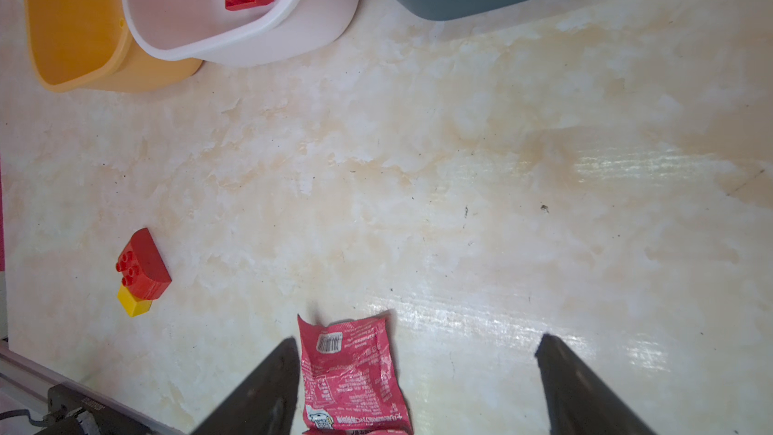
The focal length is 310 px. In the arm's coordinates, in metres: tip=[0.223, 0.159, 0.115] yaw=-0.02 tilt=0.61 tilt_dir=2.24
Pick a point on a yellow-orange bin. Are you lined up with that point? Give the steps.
Yellow-orange bin: pixel (68, 9)
Spot straight below the gripper: (485, 264)
Error right in the picture: about -0.387 m
Error up in the picture: about 0.198 m
Picture right, in the arm's axes = (cos(yaw), sin(yaw)) = (cos(-0.02), sin(-0.02)) = (1.000, -0.020)
Picture up, in the arm's axes = (-sin(yaw), cos(yaw)) = (0.020, 1.000)
Move = error right * picture right + error up * picture up = -0.387 * (1.000, -0.020) + 0.198 * (0.020, 1.000) = (-0.383, 0.206) m
Target = tip + move = (0.223, 0.159) + (-0.383, 0.206) = (-0.160, 0.365) m
Distance to move = sqrt((-0.383)^2 + 0.206^2) = 0.435 m
Lined up (within 0.02 m)? 0.435 >= 0.02, so no
